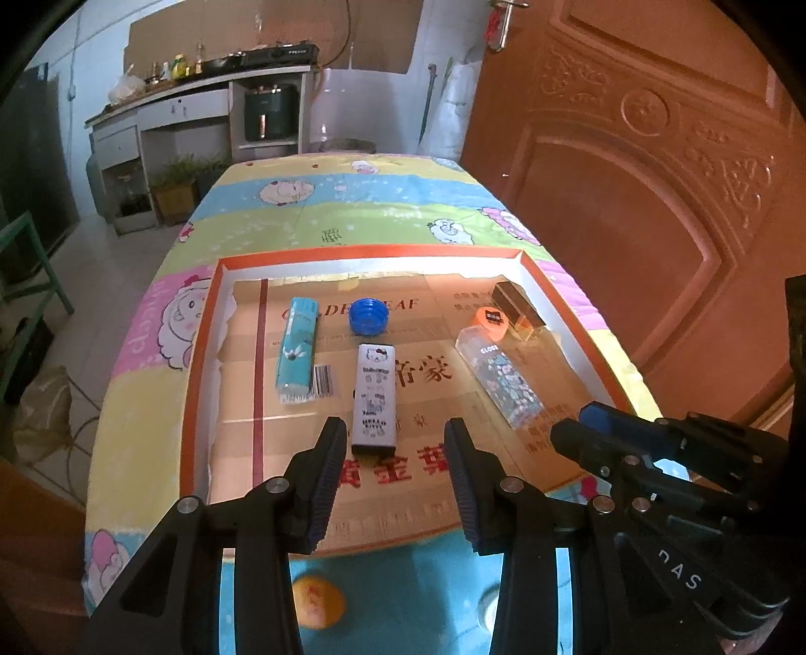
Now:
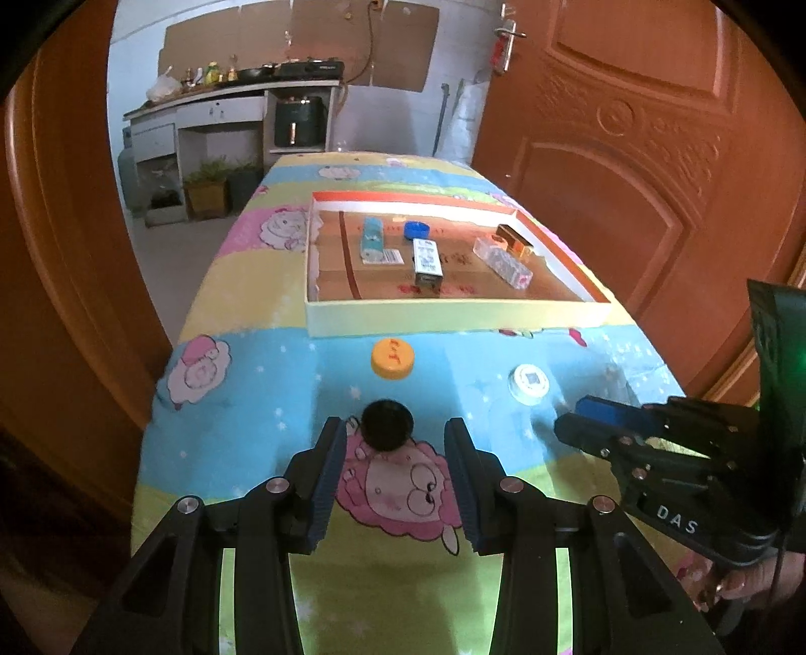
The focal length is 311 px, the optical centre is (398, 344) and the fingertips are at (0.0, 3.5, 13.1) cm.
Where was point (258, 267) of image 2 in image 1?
[149, 407]
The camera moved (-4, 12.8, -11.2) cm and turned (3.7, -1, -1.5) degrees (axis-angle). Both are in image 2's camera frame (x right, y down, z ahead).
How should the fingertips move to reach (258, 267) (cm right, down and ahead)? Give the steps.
Same point in image 1: (149, 407)
Lens distortion: too large to triangulate
Depth: about 27.8 cm
Right of the camera: about -13.7 cm
Down from the camera: about -7.6 cm
Offset = (right, down, depth) - fingertips = (-13.7, -7.6, 27.8) - (0.0, 3.5, 13.1) = (-13.7, -11.1, 14.7) cm
Between the fingers? no
